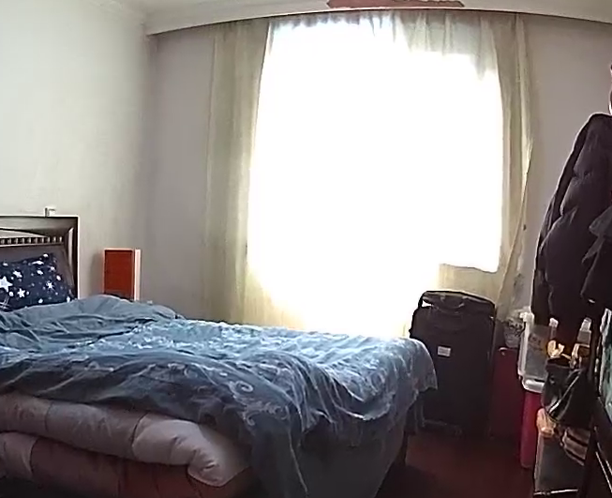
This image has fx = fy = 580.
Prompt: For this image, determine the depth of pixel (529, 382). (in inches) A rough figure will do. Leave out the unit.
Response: 97

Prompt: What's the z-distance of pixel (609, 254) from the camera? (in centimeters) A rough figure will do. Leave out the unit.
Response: 111

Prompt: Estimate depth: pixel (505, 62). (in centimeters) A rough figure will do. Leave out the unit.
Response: 321

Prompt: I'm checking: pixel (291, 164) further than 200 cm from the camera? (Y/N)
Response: Y

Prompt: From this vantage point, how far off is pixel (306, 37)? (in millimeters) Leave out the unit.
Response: 3576

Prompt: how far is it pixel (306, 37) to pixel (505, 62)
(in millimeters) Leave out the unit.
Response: 1244

